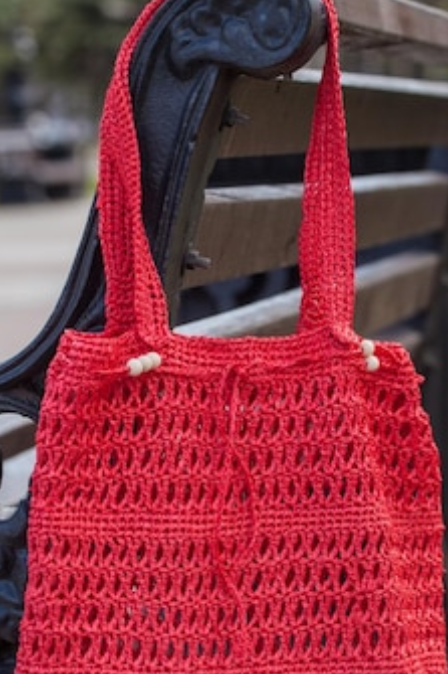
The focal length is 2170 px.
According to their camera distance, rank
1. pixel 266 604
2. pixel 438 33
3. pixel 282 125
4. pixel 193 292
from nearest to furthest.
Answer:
1. pixel 266 604
2. pixel 282 125
3. pixel 438 33
4. pixel 193 292

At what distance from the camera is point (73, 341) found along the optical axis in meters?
2.10

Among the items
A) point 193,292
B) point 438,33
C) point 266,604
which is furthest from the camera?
point 193,292

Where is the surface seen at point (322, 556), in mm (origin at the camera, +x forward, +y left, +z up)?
(2103, -95, -212)

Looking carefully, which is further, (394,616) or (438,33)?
(438,33)

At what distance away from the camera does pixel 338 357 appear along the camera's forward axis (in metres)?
2.15

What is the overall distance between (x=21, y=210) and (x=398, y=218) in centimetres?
2492

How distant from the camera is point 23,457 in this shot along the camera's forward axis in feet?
11.7

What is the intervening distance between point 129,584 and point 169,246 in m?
0.37

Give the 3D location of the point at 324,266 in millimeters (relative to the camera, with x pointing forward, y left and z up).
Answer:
(2214, -102, 72)

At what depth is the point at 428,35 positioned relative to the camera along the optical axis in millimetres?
3181

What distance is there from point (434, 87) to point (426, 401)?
0.72m

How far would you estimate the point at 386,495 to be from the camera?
2.18 m

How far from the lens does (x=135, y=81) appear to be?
2.19m

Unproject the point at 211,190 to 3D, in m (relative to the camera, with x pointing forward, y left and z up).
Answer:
(2.51, 0.01, 0.17)

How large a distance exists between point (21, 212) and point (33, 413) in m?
25.8

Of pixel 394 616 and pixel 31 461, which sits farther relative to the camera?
pixel 31 461

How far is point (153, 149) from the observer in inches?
86.9

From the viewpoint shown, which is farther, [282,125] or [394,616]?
[282,125]

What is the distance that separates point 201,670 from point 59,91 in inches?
1570

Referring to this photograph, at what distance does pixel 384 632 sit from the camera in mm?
2108

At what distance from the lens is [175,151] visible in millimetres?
2200

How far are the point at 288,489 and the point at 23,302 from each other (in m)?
11.8
